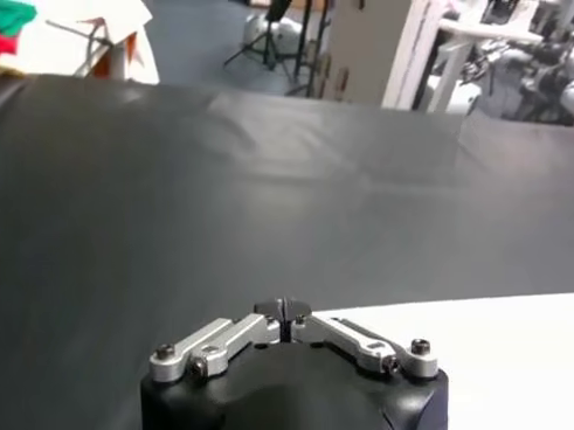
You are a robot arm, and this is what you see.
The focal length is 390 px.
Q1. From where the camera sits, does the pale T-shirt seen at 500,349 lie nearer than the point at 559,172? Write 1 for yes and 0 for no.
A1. 1

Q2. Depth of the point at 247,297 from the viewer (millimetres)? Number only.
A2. 235

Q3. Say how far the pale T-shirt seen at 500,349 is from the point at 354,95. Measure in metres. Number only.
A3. 1.381

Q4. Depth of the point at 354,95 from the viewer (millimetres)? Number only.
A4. 1498

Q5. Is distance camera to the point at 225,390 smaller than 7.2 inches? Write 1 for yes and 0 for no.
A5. 1

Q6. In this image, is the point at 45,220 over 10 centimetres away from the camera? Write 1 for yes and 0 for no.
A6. 1

